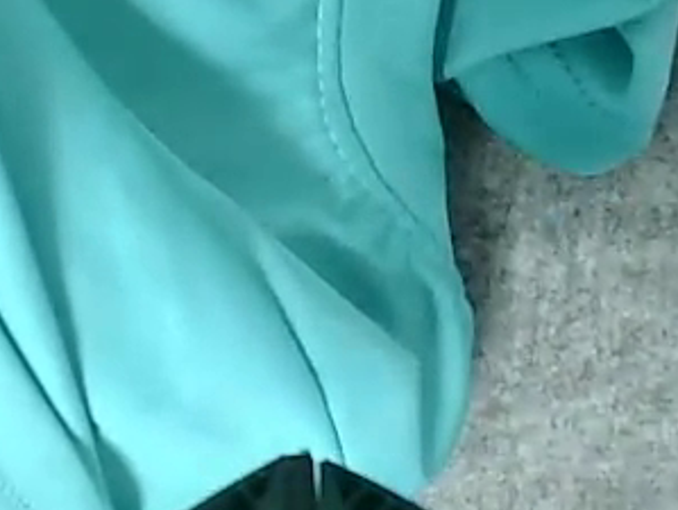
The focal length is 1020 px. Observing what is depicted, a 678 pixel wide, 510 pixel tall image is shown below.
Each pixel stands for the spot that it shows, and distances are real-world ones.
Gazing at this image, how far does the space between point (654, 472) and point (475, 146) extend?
0.075 metres

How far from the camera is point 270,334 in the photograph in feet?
0.476

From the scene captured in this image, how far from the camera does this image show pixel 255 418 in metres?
0.151

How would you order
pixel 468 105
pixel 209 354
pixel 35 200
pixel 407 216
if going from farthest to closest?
1. pixel 468 105
2. pixel 407 216
3. pixel 209 354
4. pixel 35 200

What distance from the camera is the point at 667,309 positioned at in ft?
0.638

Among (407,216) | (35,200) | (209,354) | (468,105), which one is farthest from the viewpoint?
(468,105)

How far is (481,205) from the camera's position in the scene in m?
0.194

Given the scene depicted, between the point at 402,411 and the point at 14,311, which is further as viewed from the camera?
the point at 402,411

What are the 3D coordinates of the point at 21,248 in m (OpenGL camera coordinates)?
(-0.037, 0.001, -0.120)

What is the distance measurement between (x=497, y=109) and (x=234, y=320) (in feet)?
0.194

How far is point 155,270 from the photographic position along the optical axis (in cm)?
13.4

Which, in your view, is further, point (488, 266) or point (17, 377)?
point (488, 266)

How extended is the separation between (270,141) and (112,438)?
1.94 inches

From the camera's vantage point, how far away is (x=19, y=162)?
11.8cm

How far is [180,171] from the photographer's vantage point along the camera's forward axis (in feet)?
0.445

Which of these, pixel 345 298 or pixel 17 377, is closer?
pixel 17 377

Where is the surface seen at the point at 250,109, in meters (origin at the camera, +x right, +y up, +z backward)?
(-0.013, 0.021, -0.149)

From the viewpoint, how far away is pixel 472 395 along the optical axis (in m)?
0.202

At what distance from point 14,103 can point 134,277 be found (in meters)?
0.028

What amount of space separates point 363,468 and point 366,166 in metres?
0.048

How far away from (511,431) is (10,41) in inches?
4.99

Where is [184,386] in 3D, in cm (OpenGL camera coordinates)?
(-2.2, -1.9, -14.4)

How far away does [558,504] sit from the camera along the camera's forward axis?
204 mm
